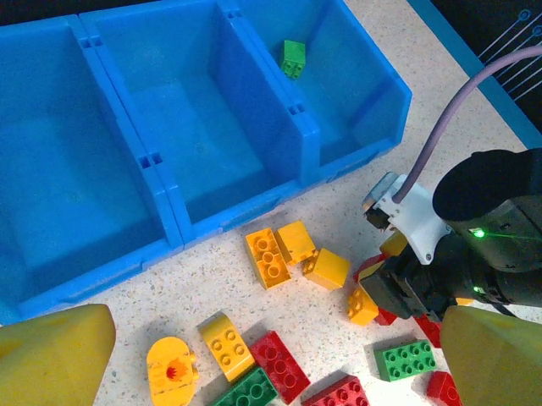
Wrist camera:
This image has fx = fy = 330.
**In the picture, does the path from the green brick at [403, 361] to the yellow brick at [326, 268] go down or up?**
Up.

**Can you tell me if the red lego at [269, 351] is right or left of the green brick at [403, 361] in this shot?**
Left.

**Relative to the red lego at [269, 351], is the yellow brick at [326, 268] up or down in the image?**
Up.

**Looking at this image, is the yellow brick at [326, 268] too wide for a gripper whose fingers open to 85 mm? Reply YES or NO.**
NO.

